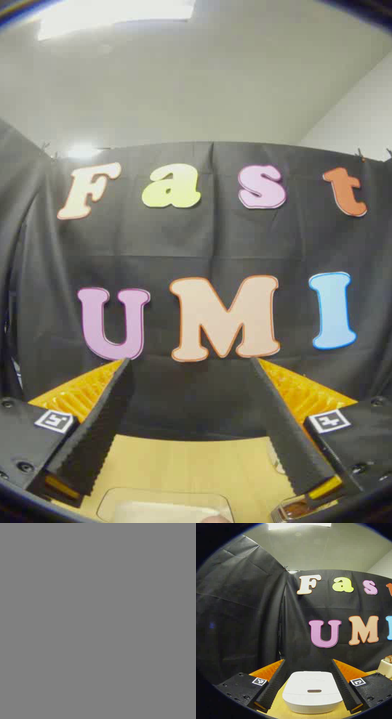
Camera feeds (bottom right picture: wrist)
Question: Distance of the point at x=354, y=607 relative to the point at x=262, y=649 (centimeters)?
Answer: 90.7 cm.

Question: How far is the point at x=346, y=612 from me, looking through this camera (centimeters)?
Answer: 68.2 cm.

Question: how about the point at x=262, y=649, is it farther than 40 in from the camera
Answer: No.

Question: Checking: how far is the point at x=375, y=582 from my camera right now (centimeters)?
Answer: 60.2 cm.

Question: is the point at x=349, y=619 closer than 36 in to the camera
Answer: Yes.

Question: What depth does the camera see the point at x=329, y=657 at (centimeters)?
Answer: 63.1 cm.

